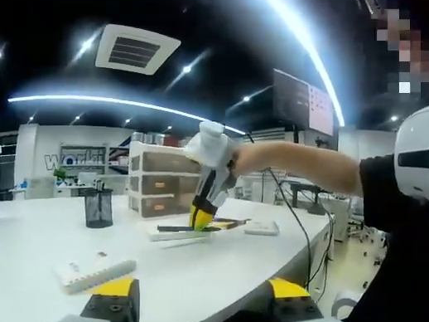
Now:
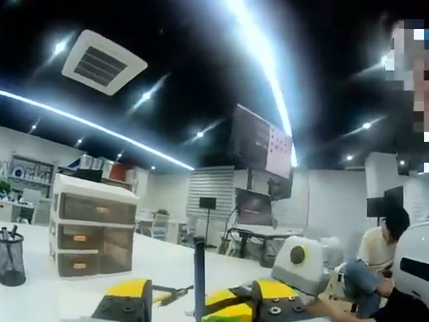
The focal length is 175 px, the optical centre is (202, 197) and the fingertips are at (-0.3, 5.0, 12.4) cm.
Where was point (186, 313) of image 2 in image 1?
[246, 232]
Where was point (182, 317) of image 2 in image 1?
[243, 235]
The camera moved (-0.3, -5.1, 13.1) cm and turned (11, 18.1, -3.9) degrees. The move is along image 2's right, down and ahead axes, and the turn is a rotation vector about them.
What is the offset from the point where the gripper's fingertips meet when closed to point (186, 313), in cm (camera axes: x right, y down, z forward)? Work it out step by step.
Match in image 1: (246, 232)
Lens distortion: too large to triangulate
Estimated depth ≈ 28.2 cm
Right of the camera ≈ -3.0 cm
Down from the camera ≈ 22.1 cm
From the fingertips = (right, down, depth) - fingertips = (-3.0, 22.1, 28.2) - (-0.3, 5.0, 12.4) = (-2.7, 17.1, 15.8) cm
Between the fingers? no
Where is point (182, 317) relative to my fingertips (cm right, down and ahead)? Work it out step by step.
Match in image 1: (243, 235)
Lens distortion: too large to triangulate
Estimated depth ≈ 26.8 cm
Right of the camera ≈ -3.7 cm
Down from the camera ≈ 22.1 cm
From the fingertips = (right, down, depth) - fingertips = (-3.7, 22.1, 26.8) - (-0.3, 5.0, 12.4) = (-3.4, 17.1, 14.4) cm
Between the fingers? no
